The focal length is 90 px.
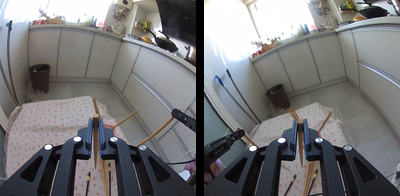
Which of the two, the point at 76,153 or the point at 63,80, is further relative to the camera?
the point at 63,80

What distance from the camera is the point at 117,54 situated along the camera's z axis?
121.7 cm

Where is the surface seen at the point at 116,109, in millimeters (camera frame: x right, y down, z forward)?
(209, 134, 1042)

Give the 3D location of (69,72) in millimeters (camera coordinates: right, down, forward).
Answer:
(-376, -345, 1170)

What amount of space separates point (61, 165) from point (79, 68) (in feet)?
4.08

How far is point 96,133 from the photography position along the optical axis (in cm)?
12.5

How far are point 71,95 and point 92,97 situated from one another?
0.26 metres

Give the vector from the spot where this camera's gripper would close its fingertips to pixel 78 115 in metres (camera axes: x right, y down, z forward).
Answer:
(-0.105, 0.062, 0.376)

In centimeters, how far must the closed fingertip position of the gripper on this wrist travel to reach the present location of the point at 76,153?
6.8

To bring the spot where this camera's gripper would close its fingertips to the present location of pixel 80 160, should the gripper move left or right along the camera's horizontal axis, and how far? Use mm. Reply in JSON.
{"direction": "left", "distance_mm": 68}

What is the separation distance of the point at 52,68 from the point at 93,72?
1.907 feet

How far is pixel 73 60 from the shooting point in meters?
1.08

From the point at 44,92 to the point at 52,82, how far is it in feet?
1.16

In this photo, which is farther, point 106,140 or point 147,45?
point 147,45

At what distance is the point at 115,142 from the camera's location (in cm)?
7.4

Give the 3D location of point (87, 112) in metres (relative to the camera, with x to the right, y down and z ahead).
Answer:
(-0.059, 0.087, 0.539)

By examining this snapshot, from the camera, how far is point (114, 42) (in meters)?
1.07

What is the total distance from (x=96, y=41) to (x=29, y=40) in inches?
32.80

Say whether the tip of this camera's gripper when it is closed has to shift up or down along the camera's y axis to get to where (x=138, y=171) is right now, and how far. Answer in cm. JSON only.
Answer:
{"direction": "down", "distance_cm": 2.5}

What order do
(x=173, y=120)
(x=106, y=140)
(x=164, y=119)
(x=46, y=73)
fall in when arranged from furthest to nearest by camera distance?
(x=46, y=73) > (x=164, y=119) > (x=173, y=120) > (x=106, y=140)

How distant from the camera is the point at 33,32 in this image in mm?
657

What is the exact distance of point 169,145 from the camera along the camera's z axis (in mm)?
531

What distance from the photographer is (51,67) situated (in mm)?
1030

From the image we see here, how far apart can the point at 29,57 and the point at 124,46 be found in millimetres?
1211

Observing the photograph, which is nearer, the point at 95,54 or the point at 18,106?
the point at 18,106

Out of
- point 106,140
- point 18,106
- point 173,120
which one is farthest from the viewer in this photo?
point 173,120

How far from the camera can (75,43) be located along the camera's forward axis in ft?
3.11
